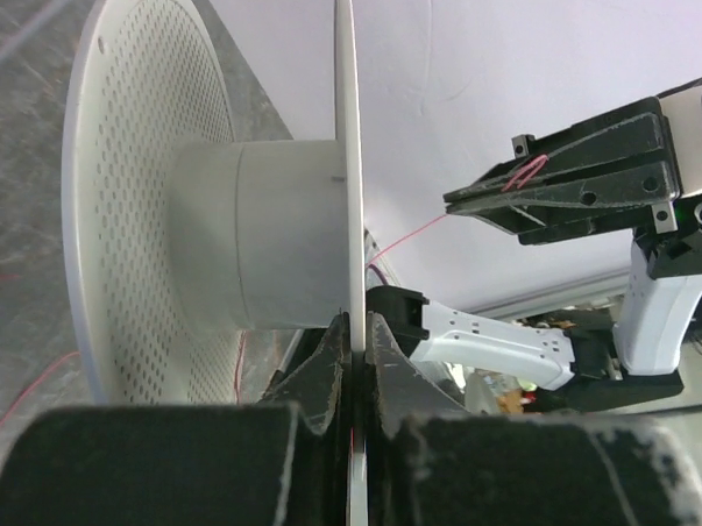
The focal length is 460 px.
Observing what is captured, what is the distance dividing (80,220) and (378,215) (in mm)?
733

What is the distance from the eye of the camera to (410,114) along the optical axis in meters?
0.701

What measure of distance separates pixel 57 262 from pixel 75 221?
0.968 feet

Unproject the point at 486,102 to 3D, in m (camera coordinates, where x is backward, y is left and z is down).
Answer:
(-0.670, -0.201, -0.238)

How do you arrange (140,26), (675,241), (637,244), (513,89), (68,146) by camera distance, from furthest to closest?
(513,89), (637,244), (675,241), (140,26), (68,146)

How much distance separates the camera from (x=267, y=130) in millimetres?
658

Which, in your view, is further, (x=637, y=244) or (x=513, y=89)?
(x=513, y=89)

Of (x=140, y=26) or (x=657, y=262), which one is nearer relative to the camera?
(x=140, y=26)

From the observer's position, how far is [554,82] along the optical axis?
63.6 centimetres

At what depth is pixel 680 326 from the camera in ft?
1.472

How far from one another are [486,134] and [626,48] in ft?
0.693

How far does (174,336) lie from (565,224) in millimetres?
253

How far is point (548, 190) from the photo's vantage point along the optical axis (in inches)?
10.38

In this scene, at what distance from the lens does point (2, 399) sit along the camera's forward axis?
29.6 centimetres

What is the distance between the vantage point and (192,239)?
165 mm

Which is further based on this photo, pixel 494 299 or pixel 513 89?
pixel 494 299

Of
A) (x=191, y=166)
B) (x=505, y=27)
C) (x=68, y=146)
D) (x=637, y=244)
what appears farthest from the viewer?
(x=505, y=27)

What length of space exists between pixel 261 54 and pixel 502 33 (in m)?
0.348

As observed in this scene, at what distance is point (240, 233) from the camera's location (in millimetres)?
165

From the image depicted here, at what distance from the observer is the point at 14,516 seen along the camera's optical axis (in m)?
0.030

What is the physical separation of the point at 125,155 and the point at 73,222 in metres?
0.034

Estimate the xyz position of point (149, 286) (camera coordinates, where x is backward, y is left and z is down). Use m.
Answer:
(-0.144, 0.063, 0.007)

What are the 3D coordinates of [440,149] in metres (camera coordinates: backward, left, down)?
(-0.726, -0.143, -0.182)
